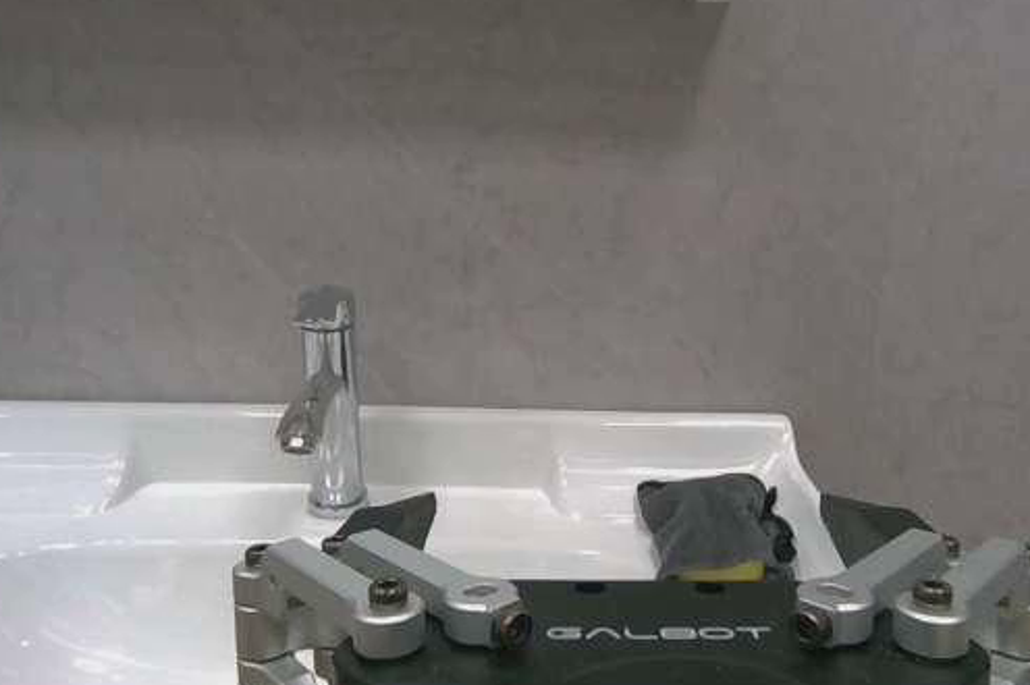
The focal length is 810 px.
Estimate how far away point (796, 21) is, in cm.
69.0
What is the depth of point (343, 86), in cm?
67.6
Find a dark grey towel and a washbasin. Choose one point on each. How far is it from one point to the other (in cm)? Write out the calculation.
Dark grey towel: at (713, 524), depth ≈ 61.8 cm
Washbasin: at (98, 524), depth ≈ 65.8 cm
Offset in the image plane ≈ 49.6 cm
Depth offset = 65.8 - 61.8 = 4.0 cm
Straight-line distance = √(offset in the image plane² + depth offset²) = √(49.6² + 4.0²) = 49.8 cm
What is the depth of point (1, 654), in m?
0.57
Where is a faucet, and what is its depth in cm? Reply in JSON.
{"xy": [320, 422], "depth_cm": 59.0}
